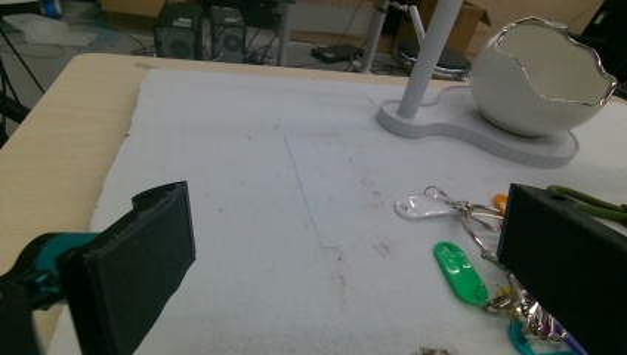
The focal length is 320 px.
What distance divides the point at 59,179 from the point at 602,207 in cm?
45.4

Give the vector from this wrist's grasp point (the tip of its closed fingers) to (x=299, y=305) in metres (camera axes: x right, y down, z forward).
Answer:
(-0.017, 0.064, 0.064)

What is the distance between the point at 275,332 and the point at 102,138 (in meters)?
0.236

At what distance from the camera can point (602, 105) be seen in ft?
1.040

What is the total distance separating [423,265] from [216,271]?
0.435 ft

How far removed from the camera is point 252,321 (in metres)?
0.166

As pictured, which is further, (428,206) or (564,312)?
(428,206)

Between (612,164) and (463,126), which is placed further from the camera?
(612,164)

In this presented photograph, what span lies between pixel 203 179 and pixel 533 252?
211 millimetres

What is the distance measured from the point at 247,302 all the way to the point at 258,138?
6.19 inches

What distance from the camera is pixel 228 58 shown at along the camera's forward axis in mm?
1605

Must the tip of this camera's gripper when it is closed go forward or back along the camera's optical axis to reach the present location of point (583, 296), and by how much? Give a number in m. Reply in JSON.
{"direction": "back", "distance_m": 0.044}

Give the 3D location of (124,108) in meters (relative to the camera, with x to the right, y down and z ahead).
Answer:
(-0.192, -0.070, 0.324)

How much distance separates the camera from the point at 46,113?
0.297 meters

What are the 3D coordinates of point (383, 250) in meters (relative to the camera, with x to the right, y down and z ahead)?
(0.047, 0.050, 0.217)

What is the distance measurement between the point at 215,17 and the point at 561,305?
1779mm

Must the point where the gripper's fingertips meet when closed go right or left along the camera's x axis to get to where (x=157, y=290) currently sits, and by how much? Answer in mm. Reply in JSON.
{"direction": "left", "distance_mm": 44}

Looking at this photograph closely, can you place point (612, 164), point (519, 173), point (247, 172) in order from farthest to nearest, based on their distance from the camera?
1. point (612, 164)
2. point (519, 173)
3. point (247, 172)

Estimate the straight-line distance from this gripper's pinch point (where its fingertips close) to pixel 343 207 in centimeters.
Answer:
13.1

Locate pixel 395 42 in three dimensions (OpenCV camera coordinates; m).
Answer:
(0.660, -1.092, 2.580)

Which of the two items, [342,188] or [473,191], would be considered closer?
[342,188]

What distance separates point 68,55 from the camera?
172.8 centimetres

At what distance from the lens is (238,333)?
0.161 metres

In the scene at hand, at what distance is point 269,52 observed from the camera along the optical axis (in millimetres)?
2013

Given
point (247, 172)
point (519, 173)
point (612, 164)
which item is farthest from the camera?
point (612, 164)

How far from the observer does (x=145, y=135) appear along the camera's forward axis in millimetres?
267

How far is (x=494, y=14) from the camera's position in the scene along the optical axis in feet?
7.606
